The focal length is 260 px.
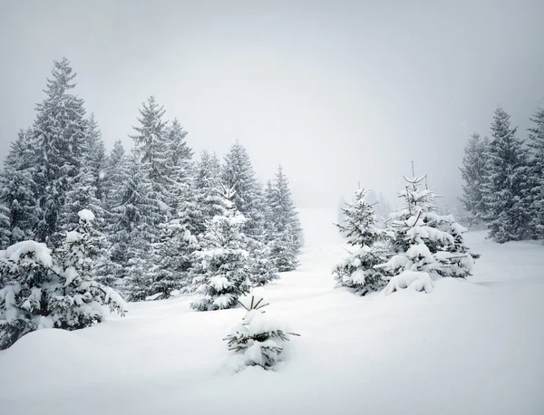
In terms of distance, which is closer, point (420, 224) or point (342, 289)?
point (420, 224)

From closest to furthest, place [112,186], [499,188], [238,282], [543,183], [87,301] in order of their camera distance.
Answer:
[87,301]
[238,282]
[543,183]
[499,188]
[112,186]

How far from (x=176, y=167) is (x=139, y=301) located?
52.7 ft

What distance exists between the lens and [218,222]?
1067 cm

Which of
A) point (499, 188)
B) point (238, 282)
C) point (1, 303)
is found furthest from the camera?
point (499, 188)

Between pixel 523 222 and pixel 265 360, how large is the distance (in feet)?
98.1

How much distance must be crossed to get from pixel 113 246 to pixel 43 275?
19835 millimetres

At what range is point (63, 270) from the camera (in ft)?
21.4

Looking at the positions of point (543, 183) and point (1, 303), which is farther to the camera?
point (543, 183)

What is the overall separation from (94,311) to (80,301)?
22.2 inches

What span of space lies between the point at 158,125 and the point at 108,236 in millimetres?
15226

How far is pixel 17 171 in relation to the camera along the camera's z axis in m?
20.0

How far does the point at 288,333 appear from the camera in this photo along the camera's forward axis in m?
4.68

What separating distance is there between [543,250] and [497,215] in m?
6.34

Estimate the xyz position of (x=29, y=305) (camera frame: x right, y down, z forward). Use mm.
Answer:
(-5349, 2170, 5637)

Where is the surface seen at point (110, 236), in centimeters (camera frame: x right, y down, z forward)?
(-1508, 275, 2381)

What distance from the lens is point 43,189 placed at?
2323 cm

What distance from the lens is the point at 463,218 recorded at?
39.1m

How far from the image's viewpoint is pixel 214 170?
28.5 metres

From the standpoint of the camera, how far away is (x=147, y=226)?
25906 millimetres

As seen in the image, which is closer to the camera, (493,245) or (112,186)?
(493,245)

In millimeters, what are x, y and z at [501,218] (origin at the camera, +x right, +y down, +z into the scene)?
(21148, 1043, 23516)

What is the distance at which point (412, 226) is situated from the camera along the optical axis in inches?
333
